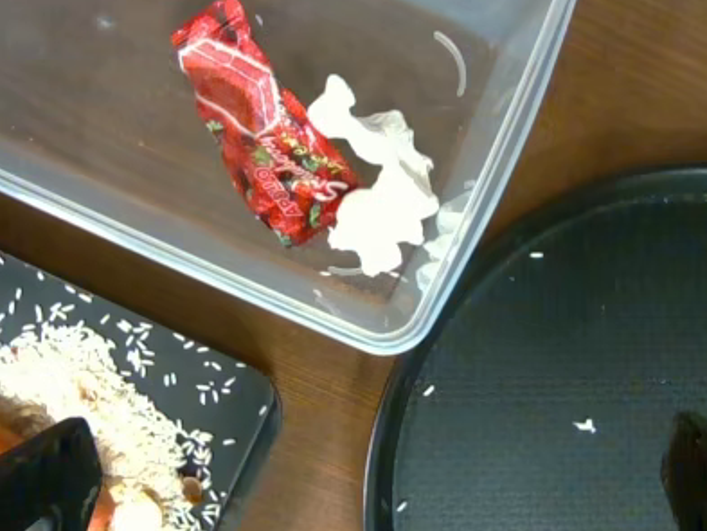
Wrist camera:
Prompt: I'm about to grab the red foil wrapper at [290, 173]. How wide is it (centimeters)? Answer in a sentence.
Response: The red foil wrapper at [290, 173] has a width of 5 centimeters.

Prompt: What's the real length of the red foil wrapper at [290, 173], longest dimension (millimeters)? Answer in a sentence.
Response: Lengthwise, the red foil wrapper at [290, 173] comes in at around 129 millimeters.

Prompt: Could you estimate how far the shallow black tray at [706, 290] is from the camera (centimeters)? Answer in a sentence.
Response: From where the picture was taken, the shallow black tray at [706, 290] is about 33 centimeters away.

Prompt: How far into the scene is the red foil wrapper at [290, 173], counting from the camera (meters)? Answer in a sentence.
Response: The red foil wrapper at [290, 173] lies at roughly 0.31 meters from the camera.

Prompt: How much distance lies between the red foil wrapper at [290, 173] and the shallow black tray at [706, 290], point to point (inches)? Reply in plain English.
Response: Straight-line distance, the red foil wrapper at [290, 173] to the shallow black tray at [706, 290]: 9 inches.

